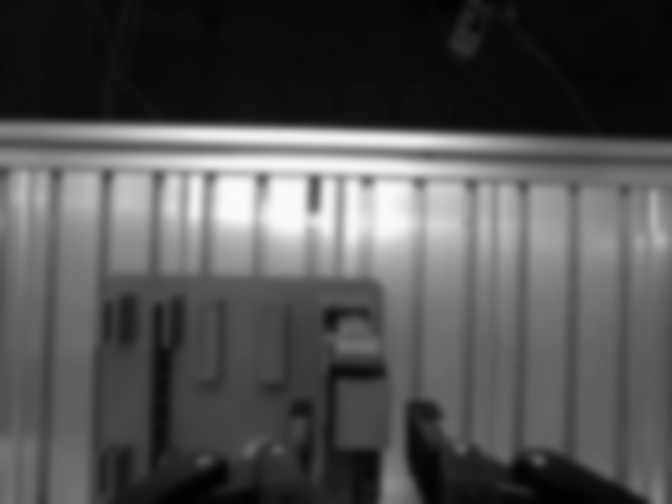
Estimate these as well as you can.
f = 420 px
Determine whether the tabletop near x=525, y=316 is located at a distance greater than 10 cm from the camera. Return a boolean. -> True
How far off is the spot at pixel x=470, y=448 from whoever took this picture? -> Close to 11.4 cm.
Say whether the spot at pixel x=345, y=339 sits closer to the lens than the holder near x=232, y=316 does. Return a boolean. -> True
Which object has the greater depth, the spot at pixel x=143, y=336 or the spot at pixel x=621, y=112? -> The spot at pixel x=621, y=112, by depth.
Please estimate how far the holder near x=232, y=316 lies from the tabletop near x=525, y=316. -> It's about 22.2 cm.
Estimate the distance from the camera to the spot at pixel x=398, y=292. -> 31.6 cm, roughly.
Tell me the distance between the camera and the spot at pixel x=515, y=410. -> Looks like 31.4 cm.
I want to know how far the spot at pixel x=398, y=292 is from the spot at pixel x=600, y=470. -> Around 20.4 cm.
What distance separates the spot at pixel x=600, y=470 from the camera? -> Approximately 31.1 cm.
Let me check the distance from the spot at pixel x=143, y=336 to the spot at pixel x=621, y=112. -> About 136.5 cm apart.
